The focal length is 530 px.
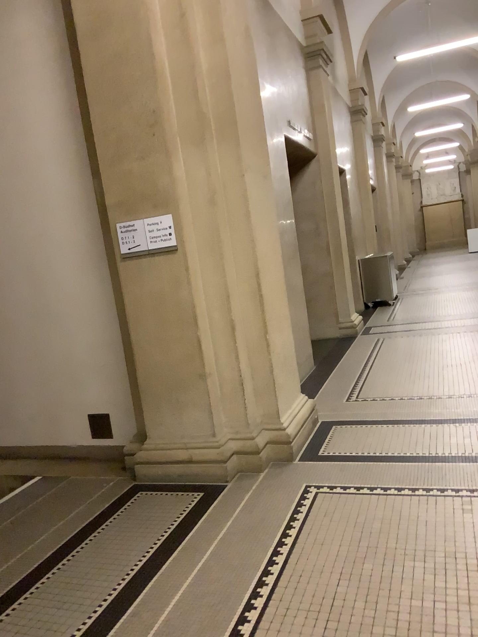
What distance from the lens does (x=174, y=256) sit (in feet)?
11.5

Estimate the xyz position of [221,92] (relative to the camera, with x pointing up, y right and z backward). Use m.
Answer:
(1.53, -0.13, -3.62)

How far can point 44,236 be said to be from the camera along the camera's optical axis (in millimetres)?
4191

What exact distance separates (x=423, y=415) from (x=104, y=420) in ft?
8.32

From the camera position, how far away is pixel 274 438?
3730mm

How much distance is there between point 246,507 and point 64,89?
320 cm

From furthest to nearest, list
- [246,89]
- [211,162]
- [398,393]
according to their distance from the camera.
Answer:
[398,393] > [246,89] > [211,162]

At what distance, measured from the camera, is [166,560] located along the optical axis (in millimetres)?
2691

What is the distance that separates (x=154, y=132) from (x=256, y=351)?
1639mm

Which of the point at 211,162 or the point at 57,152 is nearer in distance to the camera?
the point at 211,162

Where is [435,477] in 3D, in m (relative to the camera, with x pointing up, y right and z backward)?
(-0.96, 1.16, -3.15)

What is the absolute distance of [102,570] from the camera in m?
2.69

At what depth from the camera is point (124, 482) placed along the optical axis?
3787 millimetres

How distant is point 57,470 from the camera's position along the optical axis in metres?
4.22

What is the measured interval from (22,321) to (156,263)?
1.59 metres

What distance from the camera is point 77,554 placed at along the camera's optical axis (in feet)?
9.44

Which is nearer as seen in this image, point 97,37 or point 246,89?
point 97,37

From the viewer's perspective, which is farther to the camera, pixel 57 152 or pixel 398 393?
pixel 398 393

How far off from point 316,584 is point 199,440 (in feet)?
4.95

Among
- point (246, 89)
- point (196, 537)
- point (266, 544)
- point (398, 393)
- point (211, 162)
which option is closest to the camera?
point (266, 544)

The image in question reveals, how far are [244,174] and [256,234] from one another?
42 centimetres

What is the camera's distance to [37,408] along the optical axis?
4.52 meters

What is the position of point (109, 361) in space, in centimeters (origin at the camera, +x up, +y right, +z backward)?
(-35, -102, -416)
